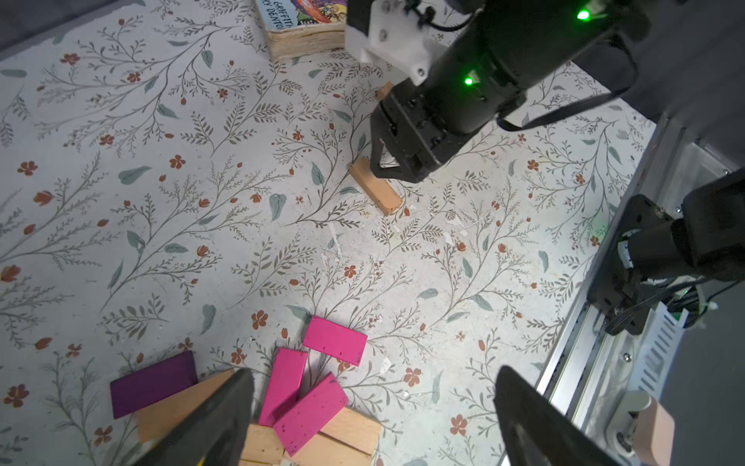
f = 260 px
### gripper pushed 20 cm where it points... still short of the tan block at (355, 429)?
no

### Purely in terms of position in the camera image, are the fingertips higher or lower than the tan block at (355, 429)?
higher

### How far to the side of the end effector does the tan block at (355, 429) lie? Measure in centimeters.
1.5 cm to the left

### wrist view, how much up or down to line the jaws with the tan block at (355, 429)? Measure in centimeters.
17.0 cm down

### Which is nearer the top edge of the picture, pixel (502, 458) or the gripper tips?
the gripper tips

